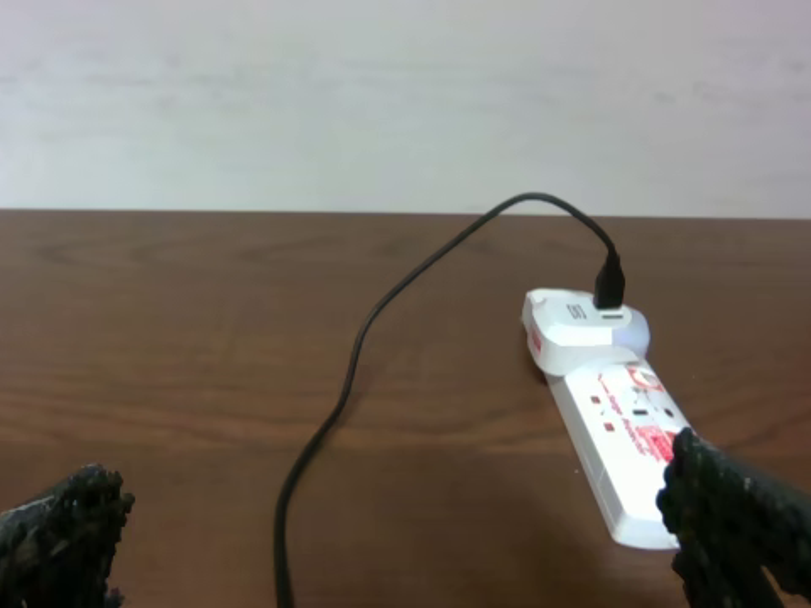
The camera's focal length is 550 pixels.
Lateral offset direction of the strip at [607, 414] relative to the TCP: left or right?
Right.
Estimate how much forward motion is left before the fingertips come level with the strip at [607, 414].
7.4 inches.
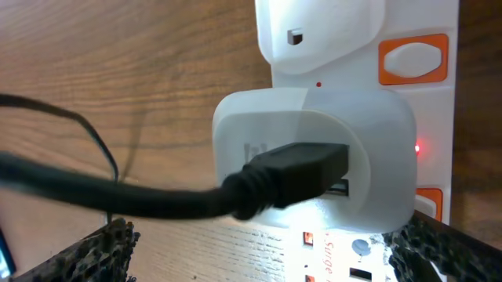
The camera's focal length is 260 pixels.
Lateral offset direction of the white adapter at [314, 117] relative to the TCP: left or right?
Right.
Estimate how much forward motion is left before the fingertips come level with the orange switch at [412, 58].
0.7 inches.
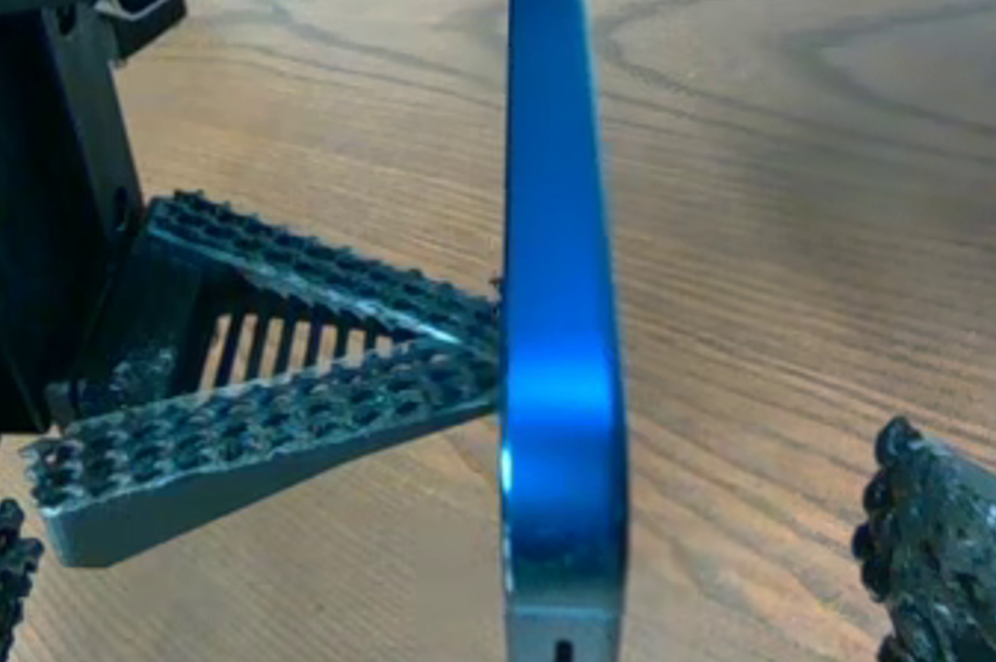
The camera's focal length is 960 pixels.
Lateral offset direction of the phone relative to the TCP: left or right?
Right.
